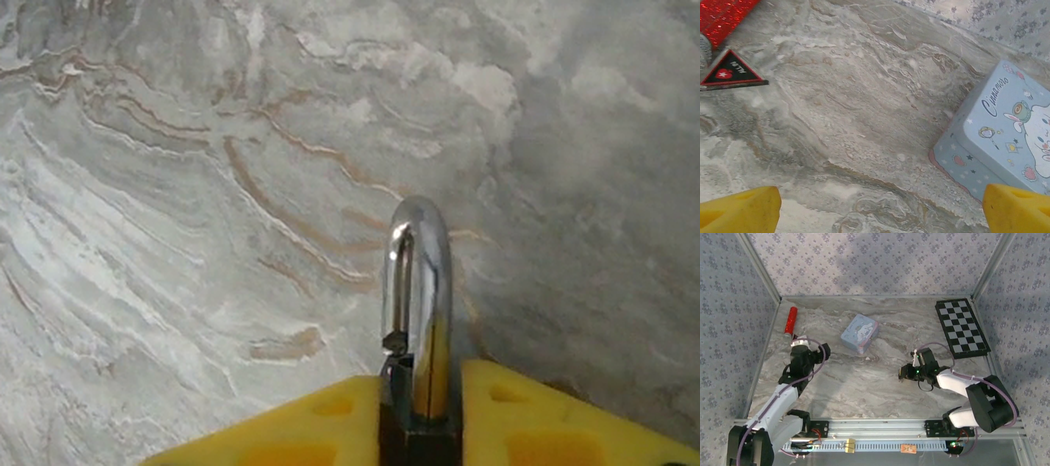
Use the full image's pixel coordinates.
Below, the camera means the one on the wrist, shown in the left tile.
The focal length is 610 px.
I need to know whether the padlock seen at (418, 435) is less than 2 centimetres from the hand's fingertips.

Yes.

